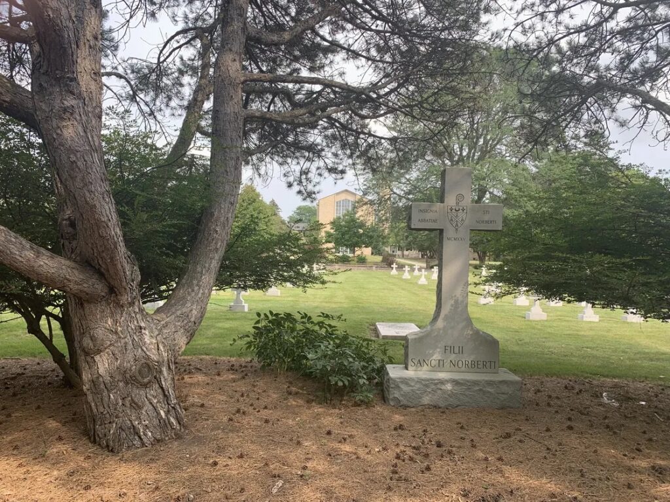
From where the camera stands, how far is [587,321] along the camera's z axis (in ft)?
41.0

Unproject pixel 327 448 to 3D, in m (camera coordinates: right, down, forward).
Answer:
(-0.06, 1.57, 3.57)

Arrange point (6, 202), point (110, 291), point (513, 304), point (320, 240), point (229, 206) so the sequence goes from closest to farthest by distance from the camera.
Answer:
1. point (110, 291)
2. point (6, 202)
3. point (229, 206)
4. point (320, 240)
5. point (513, 304)

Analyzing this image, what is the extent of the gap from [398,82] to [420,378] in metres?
4.16

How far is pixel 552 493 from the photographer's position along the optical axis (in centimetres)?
295

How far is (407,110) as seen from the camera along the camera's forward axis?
667 cm

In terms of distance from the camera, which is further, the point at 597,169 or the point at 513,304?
the point at 513,304

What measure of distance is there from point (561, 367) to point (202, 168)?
6.16m

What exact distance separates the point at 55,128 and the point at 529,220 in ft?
16.6

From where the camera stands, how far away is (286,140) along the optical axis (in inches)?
290

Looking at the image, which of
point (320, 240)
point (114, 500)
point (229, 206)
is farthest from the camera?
point (320, 240)

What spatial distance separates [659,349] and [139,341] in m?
9.91

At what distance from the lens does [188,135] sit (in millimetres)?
5074

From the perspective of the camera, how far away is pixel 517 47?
6.22 m

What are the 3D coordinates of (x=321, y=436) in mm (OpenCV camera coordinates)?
(-113, 1567, 3814)

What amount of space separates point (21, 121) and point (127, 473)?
327 centimetres

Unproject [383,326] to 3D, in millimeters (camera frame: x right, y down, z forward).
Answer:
(1053, 1632, 9750)

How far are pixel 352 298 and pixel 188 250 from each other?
11.6 m

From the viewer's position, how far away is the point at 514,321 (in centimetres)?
1222

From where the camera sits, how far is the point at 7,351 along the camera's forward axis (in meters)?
7.64

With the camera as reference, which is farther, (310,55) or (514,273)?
(310,55)

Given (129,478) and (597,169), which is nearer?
(129,478)

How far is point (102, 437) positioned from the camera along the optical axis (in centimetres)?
347
